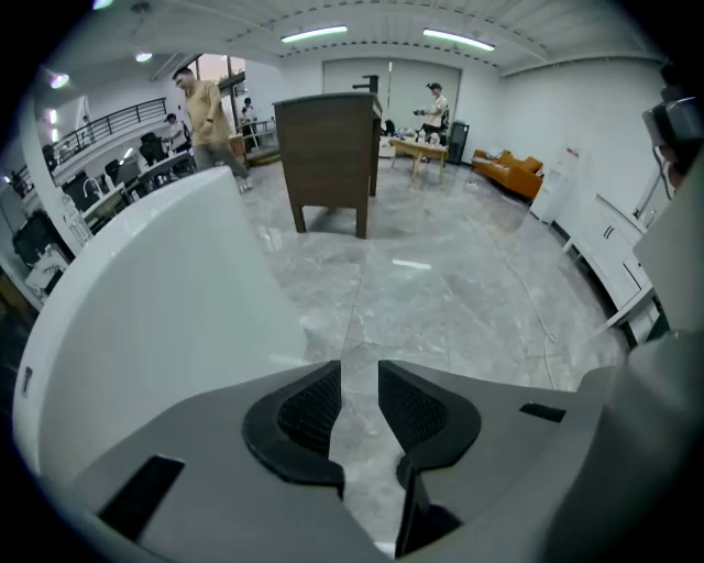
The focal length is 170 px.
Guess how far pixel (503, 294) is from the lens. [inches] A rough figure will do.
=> around 29 inches
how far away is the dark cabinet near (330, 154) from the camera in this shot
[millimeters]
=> around 682 millimeters
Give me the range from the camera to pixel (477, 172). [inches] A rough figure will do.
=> around 124 inches
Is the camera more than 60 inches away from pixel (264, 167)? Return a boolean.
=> true
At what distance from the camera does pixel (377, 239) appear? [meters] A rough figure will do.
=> around 1.02 meters
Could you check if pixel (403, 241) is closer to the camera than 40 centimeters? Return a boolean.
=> false
